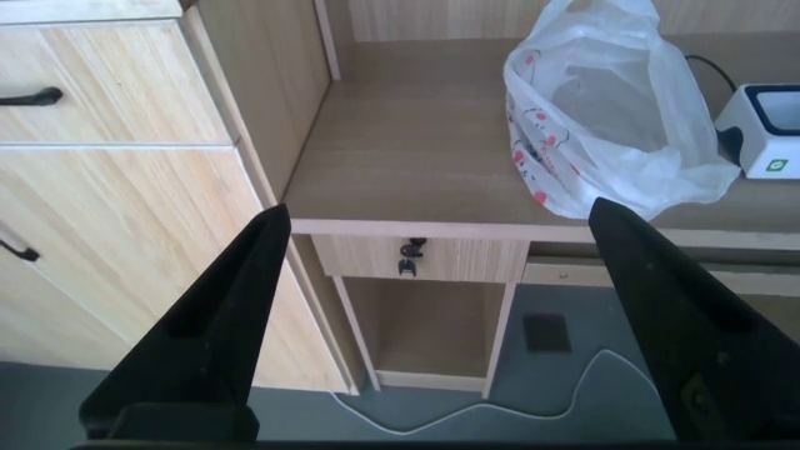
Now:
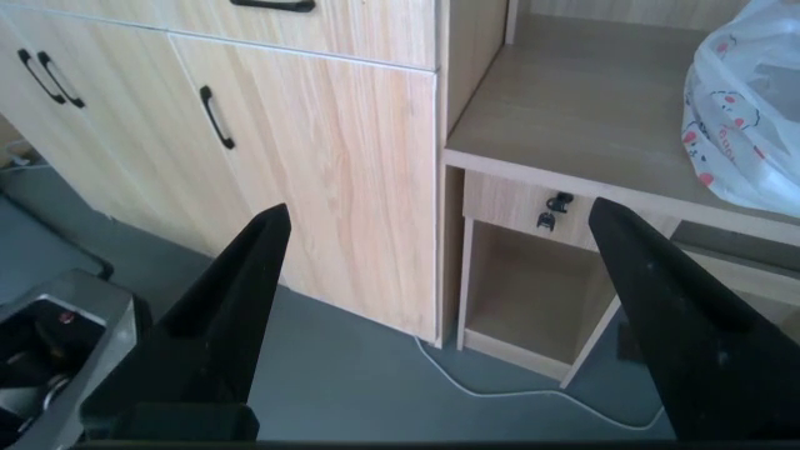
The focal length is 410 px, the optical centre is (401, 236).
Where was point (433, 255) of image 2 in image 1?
[311, 318]
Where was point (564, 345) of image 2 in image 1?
[475, 359]
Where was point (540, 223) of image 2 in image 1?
[401, 270]
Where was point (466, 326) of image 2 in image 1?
[376, 368]
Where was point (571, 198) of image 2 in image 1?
[424, 240]
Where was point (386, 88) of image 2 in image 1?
[188, 169]
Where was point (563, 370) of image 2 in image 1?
[480, 383]
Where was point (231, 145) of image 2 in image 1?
[34, 256]
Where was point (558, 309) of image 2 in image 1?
[462, 323]
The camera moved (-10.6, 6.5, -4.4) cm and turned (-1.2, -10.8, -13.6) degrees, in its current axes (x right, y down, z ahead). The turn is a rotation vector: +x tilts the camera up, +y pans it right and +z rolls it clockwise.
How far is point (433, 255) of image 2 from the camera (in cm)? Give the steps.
In image 1: (311, 318)
Lens distortion: small
With the camera's turn undone = (311, 318) rotated by (1.2, 10.8, 13.6) degrees = (374, 293)
Shift in x = 374 - 433 = -59 px
Pixels from centre = 374 - 401 = -27 px
Depth = (focal length · move right - pixels from centre · move ahead) / shift = (410 · (-10.6) - (-27) · (-4.4)) / (-59) = (-4346 - 118.8) / (-59) = -4464.8 / (-59) = 75.7 cm
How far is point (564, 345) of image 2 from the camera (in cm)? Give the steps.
In image 1: (475, 359)
Lens distortion: small
With the camera's turn undone = (475, 359) rotated by (1.2, 10.8, 13.6) degrees = (525, 379)
Shift in x = 525 - 564 = -39 px
Pixels from centre = 525 - 401 = 124 px
Depth = (focal length · move right - pixels from centre · move ahead) / shift = (410 · (-10.6) - 124 · (-4.4)) / (-39) = (-4346 - (-545.6)) / (-39) = -3800.4 / (-39) = 97.4 cm
